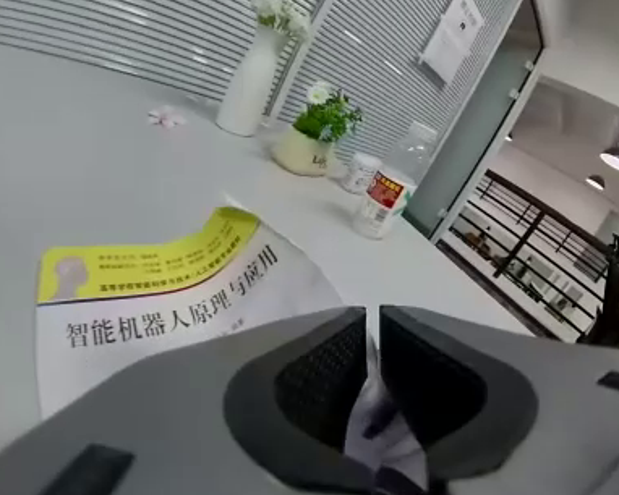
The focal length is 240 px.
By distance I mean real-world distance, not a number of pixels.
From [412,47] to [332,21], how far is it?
0.440 m

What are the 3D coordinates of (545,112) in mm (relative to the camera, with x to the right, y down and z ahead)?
(4546, -2436, 2819)

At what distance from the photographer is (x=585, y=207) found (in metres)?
3.058

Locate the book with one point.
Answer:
[153,293]

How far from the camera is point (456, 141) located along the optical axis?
1960mm

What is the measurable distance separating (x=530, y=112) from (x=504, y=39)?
319.5 cm

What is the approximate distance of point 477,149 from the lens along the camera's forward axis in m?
1.821

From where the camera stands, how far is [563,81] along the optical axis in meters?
1.112

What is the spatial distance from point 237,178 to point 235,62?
55.7 centimetres

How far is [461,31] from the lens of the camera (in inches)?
29.70

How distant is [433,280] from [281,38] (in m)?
0.542

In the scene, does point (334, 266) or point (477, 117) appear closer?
point (334, 266)

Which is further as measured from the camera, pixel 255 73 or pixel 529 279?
pixel 529 279

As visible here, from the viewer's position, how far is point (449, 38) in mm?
774

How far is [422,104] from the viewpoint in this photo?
105.6 cm

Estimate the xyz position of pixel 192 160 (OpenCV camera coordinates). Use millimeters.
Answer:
(-181, -120, 350)

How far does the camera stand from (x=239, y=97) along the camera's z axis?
46.4cm

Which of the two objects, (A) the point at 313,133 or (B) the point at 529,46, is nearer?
(A) the point at 313,133
